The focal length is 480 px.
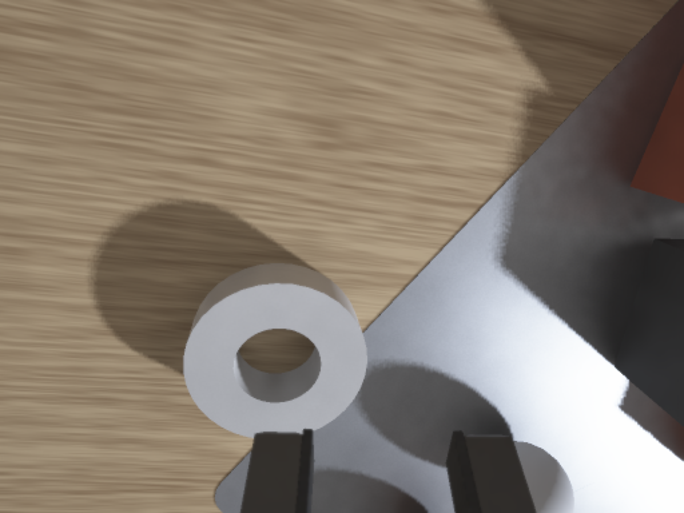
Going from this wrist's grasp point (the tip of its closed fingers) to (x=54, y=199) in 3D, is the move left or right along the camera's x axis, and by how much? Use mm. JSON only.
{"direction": "left", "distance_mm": 108}

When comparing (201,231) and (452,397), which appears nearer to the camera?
(201,231)

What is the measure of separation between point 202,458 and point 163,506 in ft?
0.105

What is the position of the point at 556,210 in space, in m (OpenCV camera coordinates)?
(0.085, -0.018, 0.190)

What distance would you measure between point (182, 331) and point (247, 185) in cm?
6.4

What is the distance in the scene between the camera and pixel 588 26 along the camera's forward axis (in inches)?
6.56

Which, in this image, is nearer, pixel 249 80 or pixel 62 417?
pixel 249 80

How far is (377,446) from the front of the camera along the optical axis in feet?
0.722

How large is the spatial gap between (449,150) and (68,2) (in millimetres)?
131

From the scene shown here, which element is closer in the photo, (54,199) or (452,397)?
(54,199)

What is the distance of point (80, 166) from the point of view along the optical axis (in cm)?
16.0

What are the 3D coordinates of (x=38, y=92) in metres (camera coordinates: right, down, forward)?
(-0.096, -0.052, 0.150)

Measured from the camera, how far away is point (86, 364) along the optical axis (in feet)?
0.608

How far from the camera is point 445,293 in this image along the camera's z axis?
19.6cm

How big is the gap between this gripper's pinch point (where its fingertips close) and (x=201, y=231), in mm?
99

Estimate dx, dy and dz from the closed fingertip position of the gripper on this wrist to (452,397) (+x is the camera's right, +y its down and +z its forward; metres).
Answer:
(0.040, 0.016, 0.096)

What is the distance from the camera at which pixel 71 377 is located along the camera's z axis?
7.34 inches

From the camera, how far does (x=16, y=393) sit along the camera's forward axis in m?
0.186

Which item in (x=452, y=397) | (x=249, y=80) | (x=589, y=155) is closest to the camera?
(x=249, y=80)

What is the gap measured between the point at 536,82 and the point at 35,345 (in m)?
0.209

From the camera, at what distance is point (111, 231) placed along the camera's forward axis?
169mm

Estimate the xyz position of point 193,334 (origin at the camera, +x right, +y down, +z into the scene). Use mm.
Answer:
(-52, 27, 166)

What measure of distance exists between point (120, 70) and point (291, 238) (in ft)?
0.257

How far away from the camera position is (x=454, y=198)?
7.18 inches

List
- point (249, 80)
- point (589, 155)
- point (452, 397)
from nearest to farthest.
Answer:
point (249, 80) < point (589, 155) < point (452, 397)

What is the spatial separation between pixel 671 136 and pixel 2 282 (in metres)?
0.247
